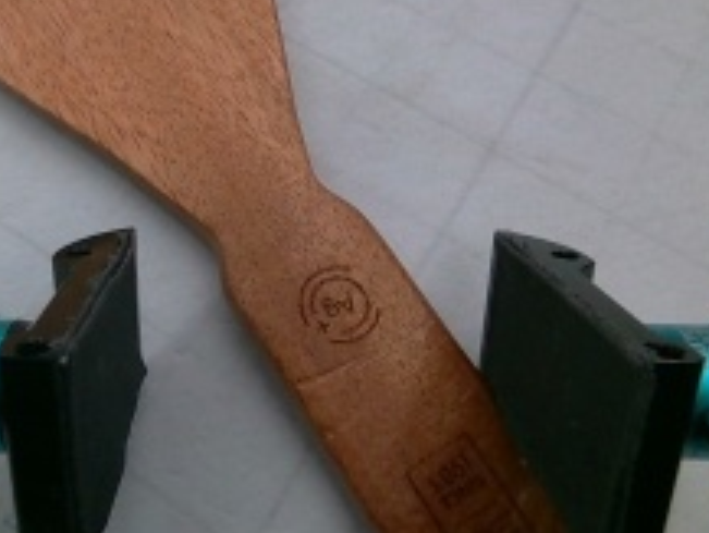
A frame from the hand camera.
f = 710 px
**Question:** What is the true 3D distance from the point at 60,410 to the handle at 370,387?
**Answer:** 4.2 cm

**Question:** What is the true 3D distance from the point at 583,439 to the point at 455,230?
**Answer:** 5.4 cm

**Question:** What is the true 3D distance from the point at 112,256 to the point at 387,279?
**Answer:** 3.6 cm

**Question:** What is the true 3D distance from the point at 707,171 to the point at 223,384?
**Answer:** 9.4 cm

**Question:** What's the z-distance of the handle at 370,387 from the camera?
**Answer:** 9.3 cm

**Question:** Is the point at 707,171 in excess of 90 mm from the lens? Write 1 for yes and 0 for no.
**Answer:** 1

